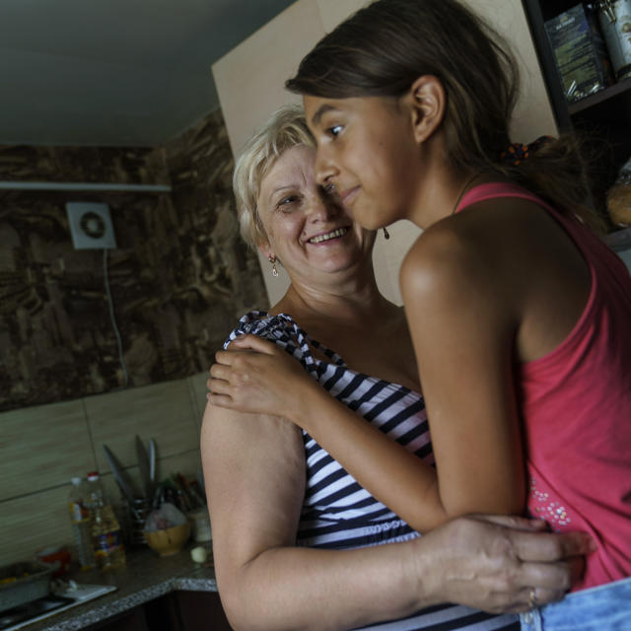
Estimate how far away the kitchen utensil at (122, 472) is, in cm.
267.2
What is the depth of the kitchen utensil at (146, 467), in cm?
276.2
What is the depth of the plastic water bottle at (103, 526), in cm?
247.1
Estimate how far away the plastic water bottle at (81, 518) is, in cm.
249.0
